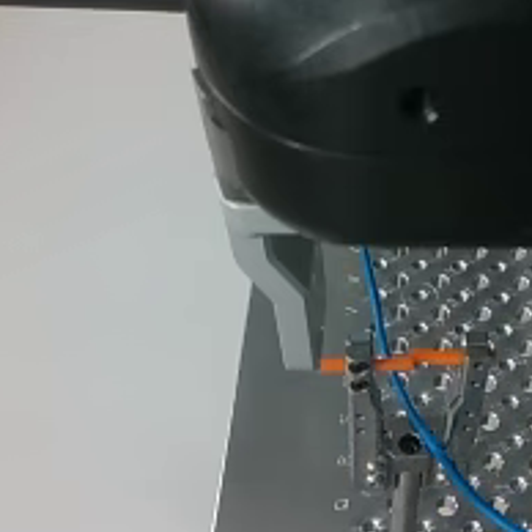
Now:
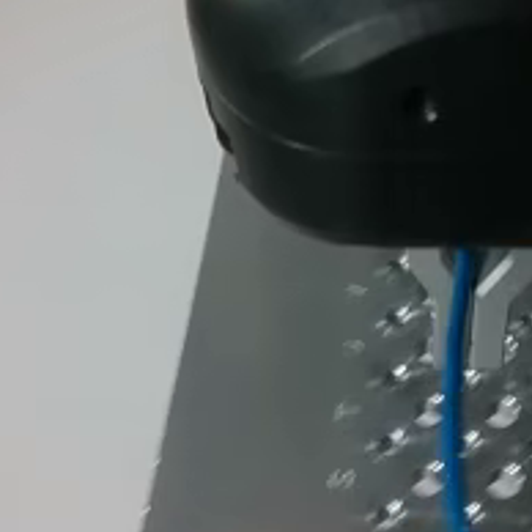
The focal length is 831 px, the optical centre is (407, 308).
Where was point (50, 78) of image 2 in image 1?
[139, 167]
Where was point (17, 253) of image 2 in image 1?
[130, 285]
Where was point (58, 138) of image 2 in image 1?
[149, 209]
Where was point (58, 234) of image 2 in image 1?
[156, 273]
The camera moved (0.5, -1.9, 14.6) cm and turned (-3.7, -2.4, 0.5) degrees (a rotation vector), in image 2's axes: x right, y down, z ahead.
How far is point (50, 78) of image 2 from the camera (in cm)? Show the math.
Same point in image 1: (139, 167)
Lens distortion: small
Without the rotation = (139, 167) rotated by (3.7, 2.4, -0.5) degrees = (172, 115)
Disparity in x = 172 - 50 = 122 px
Pixels from centre = 172 - 407 = -235 px
Depth = (focal length * move right - pixels from centre * move ahead) / disparity = (831 * 0.5 - (-235) * 14.6) / 122 = (415.5 - (-3431)) / 122 = 3846.5 / 122 = 31.5 cm
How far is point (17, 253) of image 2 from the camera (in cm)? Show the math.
Same point in image 1: (130, 285)
Lens distortion: small
Without the rotation = (130, 285) rotated by (3.7, 2.4, -0.5) degrees = (167, 234)
Disparity in x = 167 - 17 = 150 px
Pixels from centre = 167 - 407 = -240 px
Depth = (focal length * move right - pixels from centre * move ahead) / disparity = (831 * 0.5 - (-240) * 14.6) / 150 = (415.5 - (-3504)) / 150 = 3919.5 / 150 = 26.1 cm
